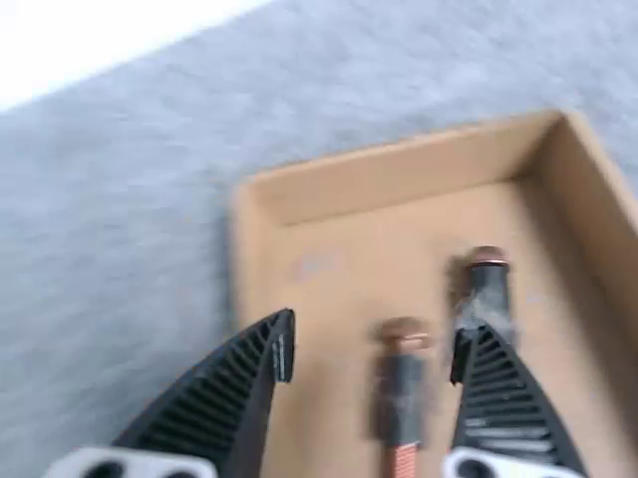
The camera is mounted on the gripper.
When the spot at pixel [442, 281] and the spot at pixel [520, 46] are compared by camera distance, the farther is the spot at pixel [520, 46].
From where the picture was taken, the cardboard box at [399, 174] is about 0.218 m away.
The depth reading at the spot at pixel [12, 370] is 0.229 m.
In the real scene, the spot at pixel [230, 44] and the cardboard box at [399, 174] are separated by 0.199 m, point to point.
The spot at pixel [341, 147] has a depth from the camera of 0.269 m.
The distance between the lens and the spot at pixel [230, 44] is 0.339 m.
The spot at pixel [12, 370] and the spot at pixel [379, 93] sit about 0.258 m from each other.
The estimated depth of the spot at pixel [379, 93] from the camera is 0.287 m.
